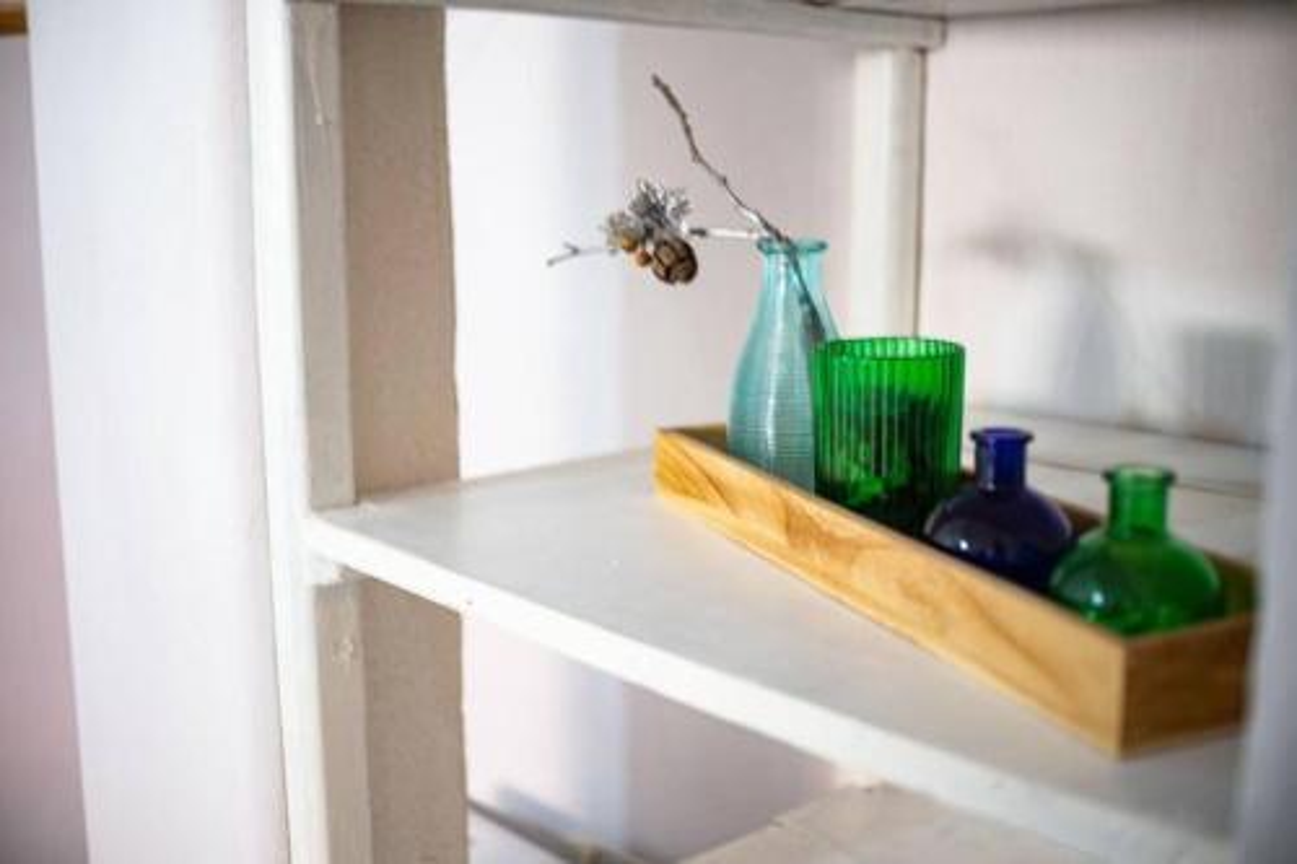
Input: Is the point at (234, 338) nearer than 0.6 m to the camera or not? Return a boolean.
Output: false
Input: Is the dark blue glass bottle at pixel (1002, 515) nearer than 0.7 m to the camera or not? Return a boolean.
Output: false
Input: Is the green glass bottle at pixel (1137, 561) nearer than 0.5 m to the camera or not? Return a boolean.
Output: false
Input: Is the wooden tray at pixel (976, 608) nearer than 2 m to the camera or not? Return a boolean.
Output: true
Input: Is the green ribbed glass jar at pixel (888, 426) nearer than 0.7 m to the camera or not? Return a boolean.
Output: false
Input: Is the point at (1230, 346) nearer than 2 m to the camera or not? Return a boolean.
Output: true
